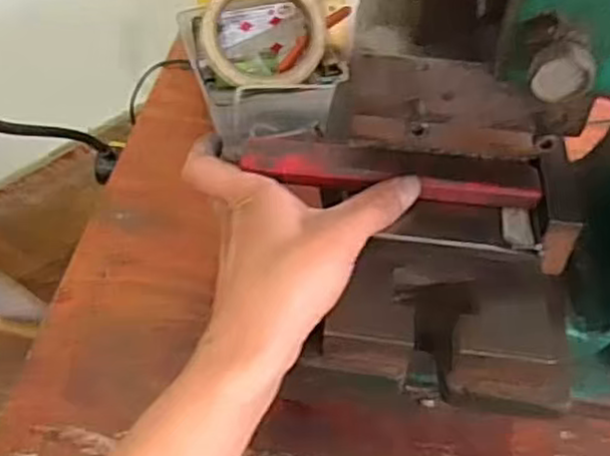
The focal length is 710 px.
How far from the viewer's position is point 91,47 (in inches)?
28.90

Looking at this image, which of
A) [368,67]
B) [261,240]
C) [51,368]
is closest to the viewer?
[368,67]

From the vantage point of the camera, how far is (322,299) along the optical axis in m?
0.323

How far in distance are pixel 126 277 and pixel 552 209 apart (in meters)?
0.264

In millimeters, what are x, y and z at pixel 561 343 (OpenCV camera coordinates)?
(118, 51, 340)

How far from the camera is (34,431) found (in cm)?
40.3

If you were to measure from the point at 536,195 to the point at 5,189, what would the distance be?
71.8 cm

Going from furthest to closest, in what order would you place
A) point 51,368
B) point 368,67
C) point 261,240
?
point 51,368 → point 261,240 → point 368,67

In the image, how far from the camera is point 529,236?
0.354 meters

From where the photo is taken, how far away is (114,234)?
0.490 m

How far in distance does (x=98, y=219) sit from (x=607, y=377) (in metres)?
0.336

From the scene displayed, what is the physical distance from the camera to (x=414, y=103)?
0.302 meters

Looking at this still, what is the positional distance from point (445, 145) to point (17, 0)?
57.6cm

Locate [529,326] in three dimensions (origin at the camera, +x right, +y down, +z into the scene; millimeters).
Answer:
(103, 43, 337)

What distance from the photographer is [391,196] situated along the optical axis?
1.144 ft

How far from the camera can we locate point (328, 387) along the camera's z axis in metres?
0.433

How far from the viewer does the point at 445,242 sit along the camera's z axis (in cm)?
35.1

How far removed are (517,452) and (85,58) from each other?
580mm

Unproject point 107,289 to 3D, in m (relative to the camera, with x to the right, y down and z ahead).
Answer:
(-0.125, 0.037, 0.460)

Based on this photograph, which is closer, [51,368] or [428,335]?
[428,335]

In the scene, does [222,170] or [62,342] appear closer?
[222,170]

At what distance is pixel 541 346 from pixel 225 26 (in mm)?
365
